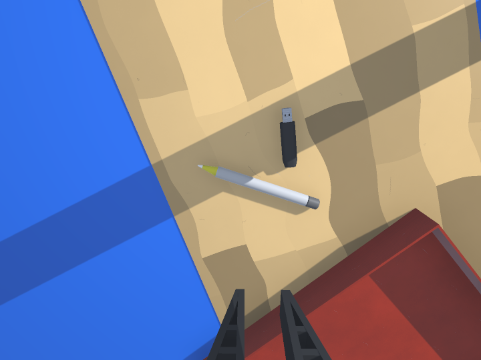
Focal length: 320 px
| fingertip move to the plug | right by 1.2 inches, up by 2.2 inches and forward by 5.8 inches |
| TCP lateral offset to the pen | right by 0.3 inches |
| the surface at (186, 125) horizontal offset from tool tip | left by 2.4 inches |
| fingertip aim correction toward the surface at (182, 13) | left by 2.4 inches and up by 6.3 inches |
| hand-cam up/down offset from the gripper axis to the surface at (186, 125) | up by 2.7 inches |
| distance camera to the pen | 11.4 inches |
| fingertip aim correction toward the surface at (14, 155) | left by 8.9 inches and up by 1.5 inches |
| the surface at (14, 155) distance along gripper axis | 6.3 inches |
